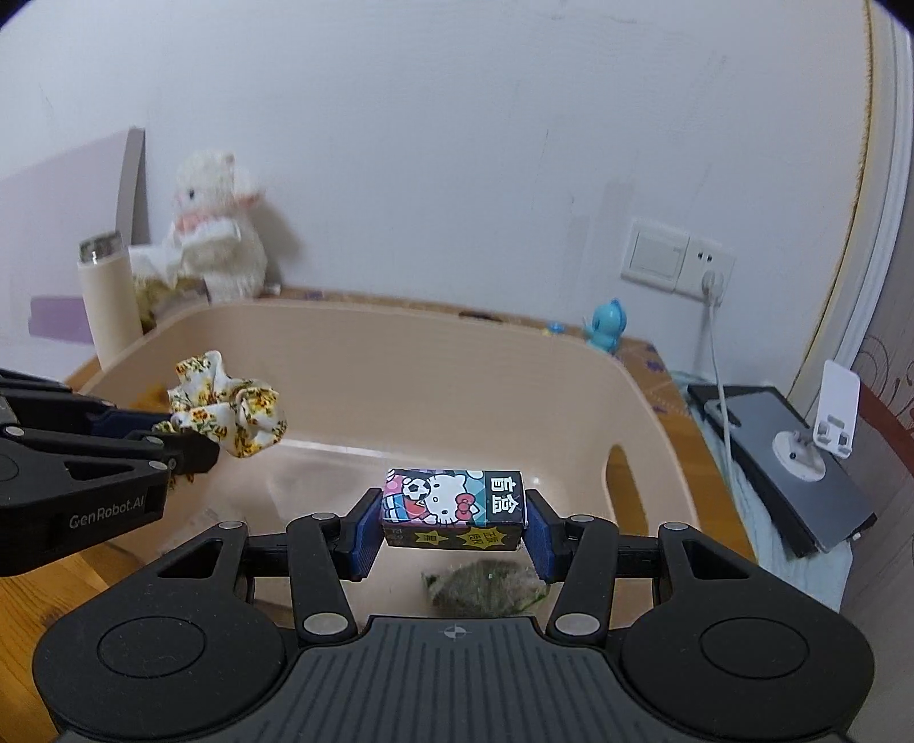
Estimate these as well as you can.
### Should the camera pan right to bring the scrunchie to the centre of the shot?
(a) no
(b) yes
(a)

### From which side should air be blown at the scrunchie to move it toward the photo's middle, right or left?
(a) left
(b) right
(a)

